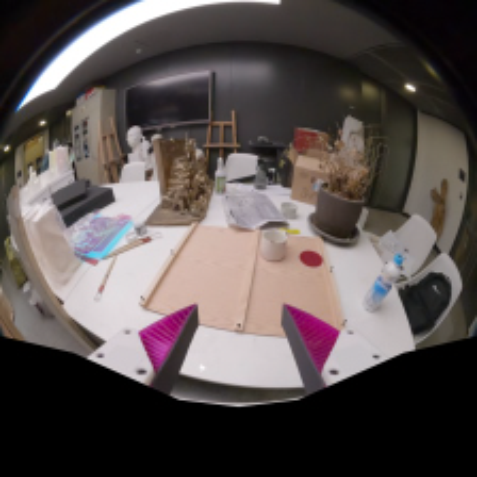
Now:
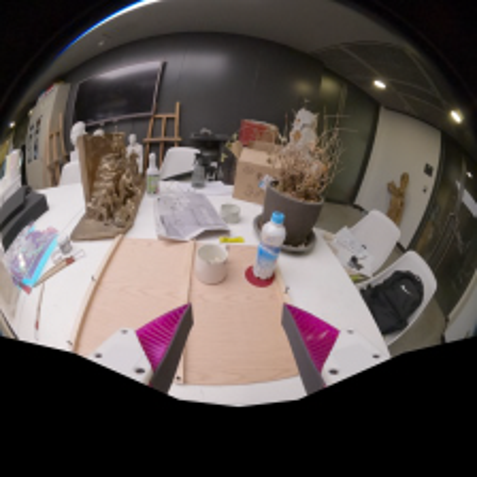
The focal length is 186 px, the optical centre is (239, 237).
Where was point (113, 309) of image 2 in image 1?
[190, 275]
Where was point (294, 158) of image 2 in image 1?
[340, 163]
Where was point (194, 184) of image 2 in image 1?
[257, 186]
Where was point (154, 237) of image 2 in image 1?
[225, 225]
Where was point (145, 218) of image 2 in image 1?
[216, 211]
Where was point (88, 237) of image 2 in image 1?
[164, 222]
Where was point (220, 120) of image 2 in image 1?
[274, 128]
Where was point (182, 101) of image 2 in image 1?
[236, 109]
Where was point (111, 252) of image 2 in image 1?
[188, 234]
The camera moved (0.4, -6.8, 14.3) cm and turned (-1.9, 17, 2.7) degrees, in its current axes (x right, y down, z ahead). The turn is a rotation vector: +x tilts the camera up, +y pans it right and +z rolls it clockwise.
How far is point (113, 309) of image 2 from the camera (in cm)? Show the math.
Same point in image 1: (190, 275)
Lens distortion: too large to triangulate
Estimated depth ≈ 36.2 cm
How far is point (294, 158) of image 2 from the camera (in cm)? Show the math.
Same point in image 1: (340, 163)
Lens distortion: too large to triangulate
Estimated depth ≈ 61.0 cm
